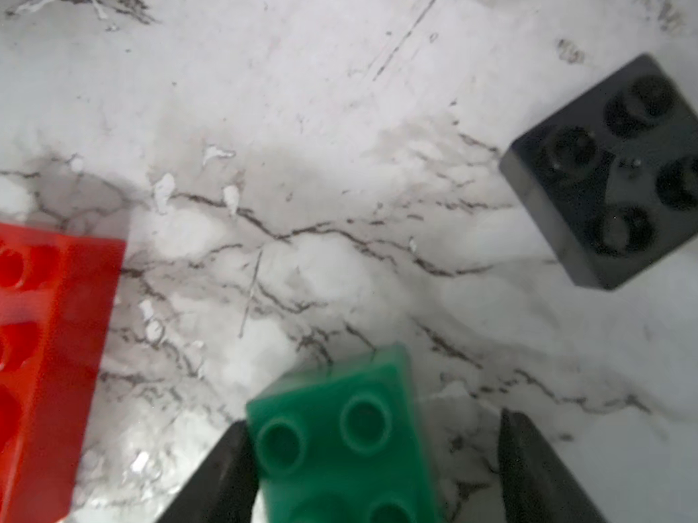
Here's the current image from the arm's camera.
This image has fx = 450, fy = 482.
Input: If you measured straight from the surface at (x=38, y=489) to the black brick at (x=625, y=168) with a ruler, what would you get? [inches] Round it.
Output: roughly 5 inches
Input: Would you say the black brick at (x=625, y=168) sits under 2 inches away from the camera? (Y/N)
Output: N
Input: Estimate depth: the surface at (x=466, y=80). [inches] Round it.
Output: roughly 4 inches
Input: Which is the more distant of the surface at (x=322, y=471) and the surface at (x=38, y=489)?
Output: the surface at (x=38, y=489)
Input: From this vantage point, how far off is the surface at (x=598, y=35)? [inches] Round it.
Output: roughly 4 inches
